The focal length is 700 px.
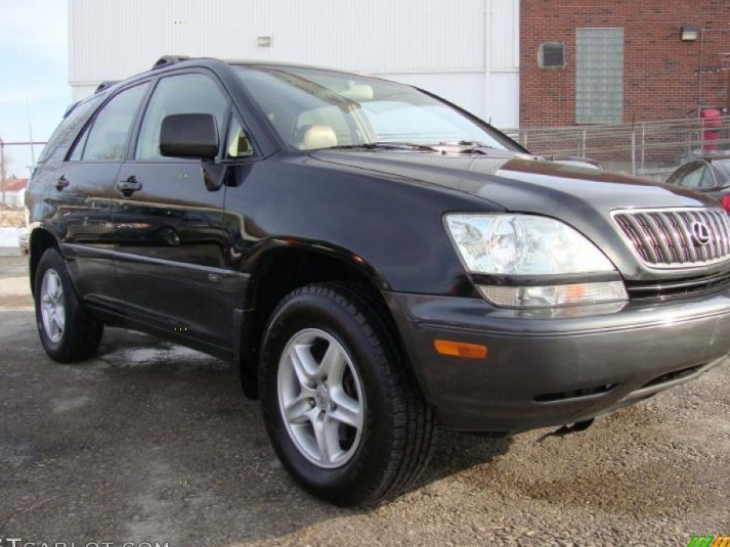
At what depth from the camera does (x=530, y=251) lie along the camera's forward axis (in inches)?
83.6

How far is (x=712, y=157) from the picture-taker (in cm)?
810

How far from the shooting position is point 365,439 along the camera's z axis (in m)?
2.33

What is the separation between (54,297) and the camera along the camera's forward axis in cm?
465

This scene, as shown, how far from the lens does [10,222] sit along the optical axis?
15.2 m

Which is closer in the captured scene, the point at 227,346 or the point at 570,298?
the point at 570,298

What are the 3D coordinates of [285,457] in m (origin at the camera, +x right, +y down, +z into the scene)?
(-0.31, 0.71, 2.69)

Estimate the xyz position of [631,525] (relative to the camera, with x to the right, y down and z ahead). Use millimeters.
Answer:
(915, 866, 2365)

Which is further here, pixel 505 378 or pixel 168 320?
pixel 168 320

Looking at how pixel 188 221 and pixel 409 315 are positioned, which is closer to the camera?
pixel 409 315

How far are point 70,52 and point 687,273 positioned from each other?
75.2ft

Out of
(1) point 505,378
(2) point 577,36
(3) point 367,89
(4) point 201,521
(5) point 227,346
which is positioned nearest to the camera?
(1) point 505,378

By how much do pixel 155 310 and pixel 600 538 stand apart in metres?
2.30

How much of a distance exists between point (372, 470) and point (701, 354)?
3.84 feet

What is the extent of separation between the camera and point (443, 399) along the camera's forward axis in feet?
7.11

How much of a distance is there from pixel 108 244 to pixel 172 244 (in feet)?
2.37

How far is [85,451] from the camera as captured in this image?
3.12m

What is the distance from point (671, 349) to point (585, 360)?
0.35 m

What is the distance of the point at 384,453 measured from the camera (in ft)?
7.46

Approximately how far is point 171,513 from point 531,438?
1.59 meters

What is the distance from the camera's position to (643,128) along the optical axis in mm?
17947

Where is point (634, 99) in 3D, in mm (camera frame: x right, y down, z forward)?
(7616, -4922, 19523)

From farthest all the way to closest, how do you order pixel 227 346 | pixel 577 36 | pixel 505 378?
pixel 577 36 > pixel 227 346 > pixel 505 378
